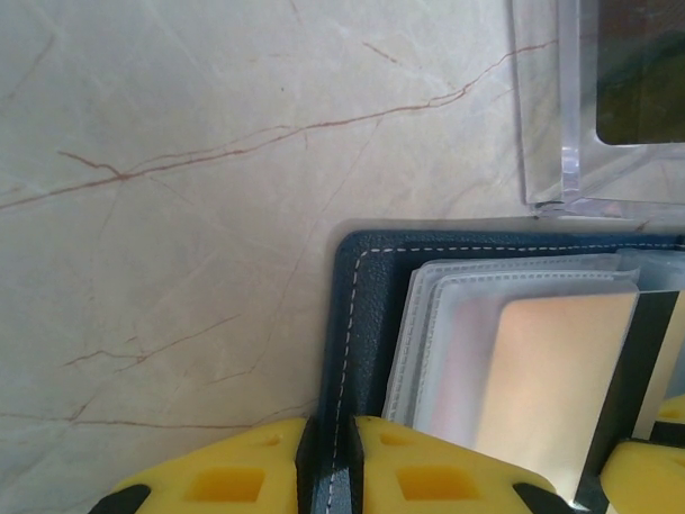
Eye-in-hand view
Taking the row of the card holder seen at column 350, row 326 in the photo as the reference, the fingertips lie below it.
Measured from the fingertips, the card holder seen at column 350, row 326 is 26 mm away.
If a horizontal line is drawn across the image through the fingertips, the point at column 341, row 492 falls below it.
